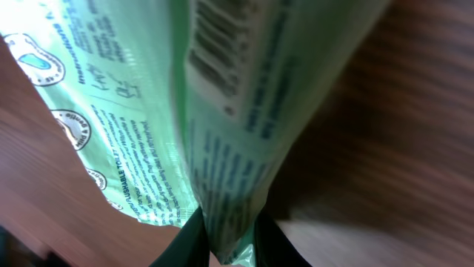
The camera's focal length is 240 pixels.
**Question:** how far forward must the claw go to be level with the teal packet
(in millimeters)
**Answer:** 22

**Question:** Up or down in my own frame, to aim at the teal packet?
**Answer:** up

**Question:** The teal packet sits on which side of the fingers, left or right?
**Answer:** left

